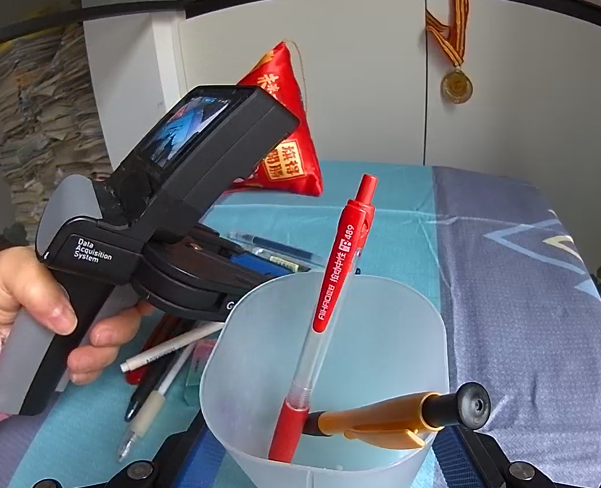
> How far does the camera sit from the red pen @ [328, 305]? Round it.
The red pen @ [328, 305] appears at a camera distance of 11 centimetres.
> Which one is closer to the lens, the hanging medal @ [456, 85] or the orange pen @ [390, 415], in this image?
Of the hanging medal @ [456, 85] and the orange pen @ [390, 415], the lower depth value goes to the orange pen.
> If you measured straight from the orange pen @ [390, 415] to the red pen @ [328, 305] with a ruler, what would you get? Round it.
From the orange pen @ [390, 415] to the red pen @ [328, 305] it is 4 centimetres.
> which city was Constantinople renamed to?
Istanbul
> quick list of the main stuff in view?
handheld device, hand, pens, translucent cup, red hanging ornament, medal, stacked papers
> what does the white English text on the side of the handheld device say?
Data Acquisition System
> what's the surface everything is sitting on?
It's a table covered with a teal and grey-purple cloth.
